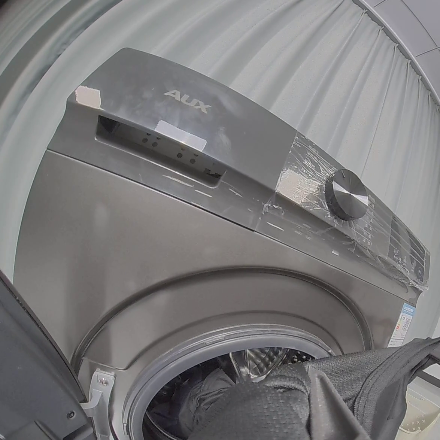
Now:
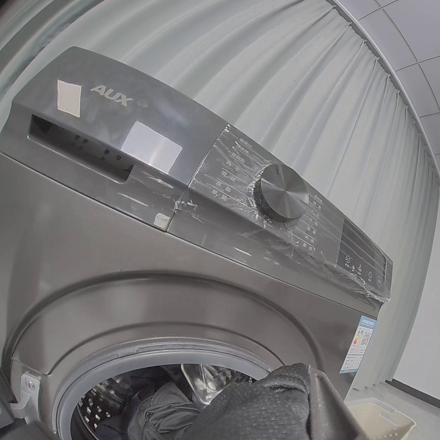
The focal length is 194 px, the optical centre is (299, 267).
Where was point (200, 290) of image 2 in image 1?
[280, 282]
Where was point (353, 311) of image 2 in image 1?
[398, 298]
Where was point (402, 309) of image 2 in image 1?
[429, 298]
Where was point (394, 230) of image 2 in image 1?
[422, 218]
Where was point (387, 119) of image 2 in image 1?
[411, 106]
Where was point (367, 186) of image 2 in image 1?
[395, 175]
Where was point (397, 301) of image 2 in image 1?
[425, 290]
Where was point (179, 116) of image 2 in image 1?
[256, 124]
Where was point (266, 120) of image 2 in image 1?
[295, 114]
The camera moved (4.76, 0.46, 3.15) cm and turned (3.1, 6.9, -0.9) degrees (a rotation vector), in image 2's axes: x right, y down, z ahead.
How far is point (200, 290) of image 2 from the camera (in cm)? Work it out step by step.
Same point in image 1: (280, 282)
Lens distortion: too large to triangulate
Estimated depth ≈ 17.1 cm
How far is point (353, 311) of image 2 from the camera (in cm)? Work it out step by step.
Same point in image 1: (398, 298)
Lens distortion: too large to triangulate
Estimated depth ≈ 30.6 cm
